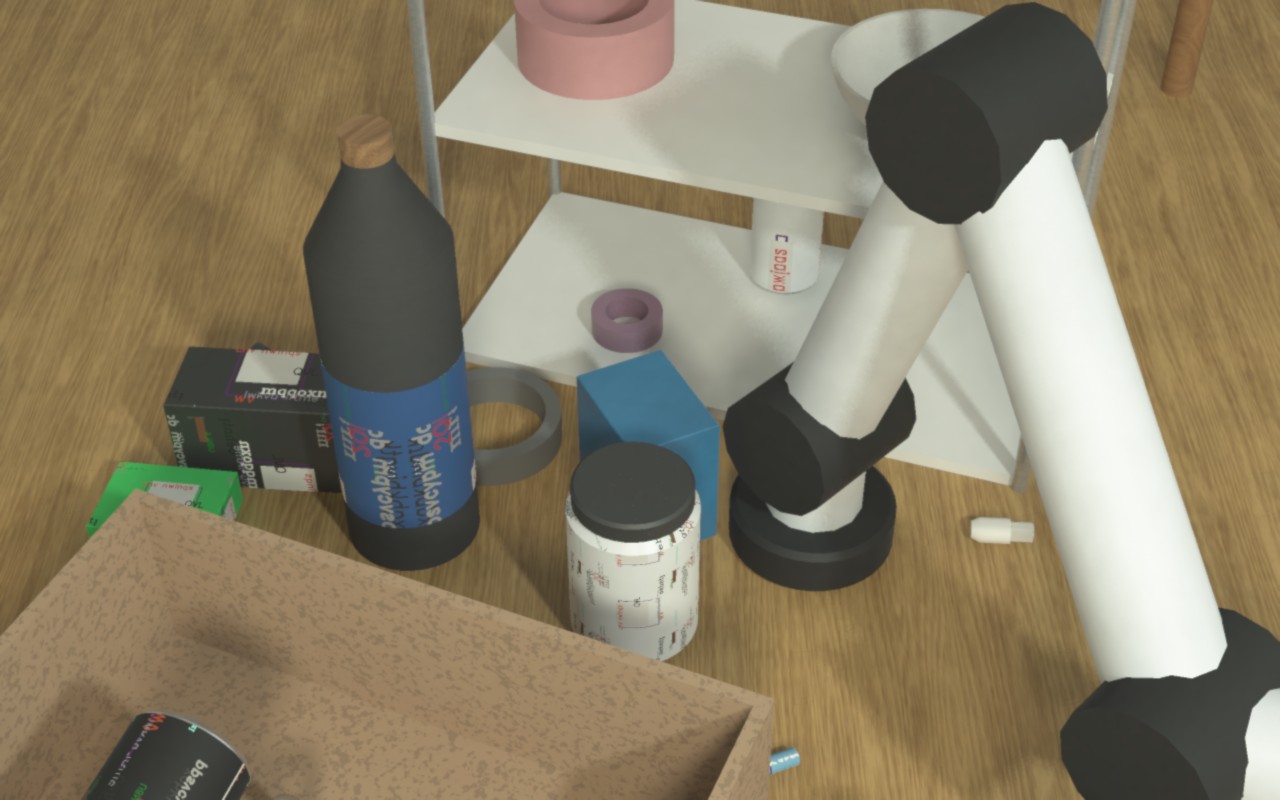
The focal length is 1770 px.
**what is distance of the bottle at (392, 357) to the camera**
roughly 103.4 cm

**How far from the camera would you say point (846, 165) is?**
roughly 113.8 cm

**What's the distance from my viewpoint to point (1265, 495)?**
roughly 120.2 cm

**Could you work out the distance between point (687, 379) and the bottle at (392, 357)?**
roughly 30.5 cm

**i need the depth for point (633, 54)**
roughly 118.2 cm

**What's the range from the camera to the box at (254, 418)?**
roughly 116.8 cm

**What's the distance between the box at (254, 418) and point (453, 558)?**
roughly 16.1 cm

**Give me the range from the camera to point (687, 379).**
roughly 128.1 cm

